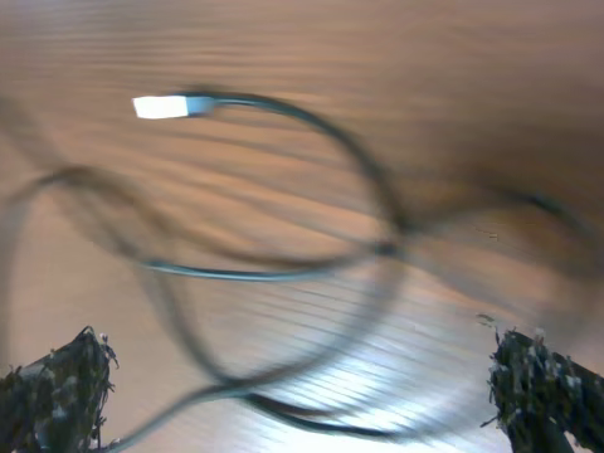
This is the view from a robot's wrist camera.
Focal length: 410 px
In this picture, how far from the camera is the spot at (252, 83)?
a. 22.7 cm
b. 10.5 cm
a.

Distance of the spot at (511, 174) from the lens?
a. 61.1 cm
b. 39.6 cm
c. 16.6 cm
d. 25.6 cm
c.

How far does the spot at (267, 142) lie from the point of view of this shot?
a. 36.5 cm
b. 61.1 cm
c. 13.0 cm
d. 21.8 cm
d.

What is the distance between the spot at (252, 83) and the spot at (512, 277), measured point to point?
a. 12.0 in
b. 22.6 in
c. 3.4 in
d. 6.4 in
d.

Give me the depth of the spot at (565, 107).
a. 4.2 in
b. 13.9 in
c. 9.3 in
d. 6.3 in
d.

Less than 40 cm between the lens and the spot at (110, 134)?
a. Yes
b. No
a.

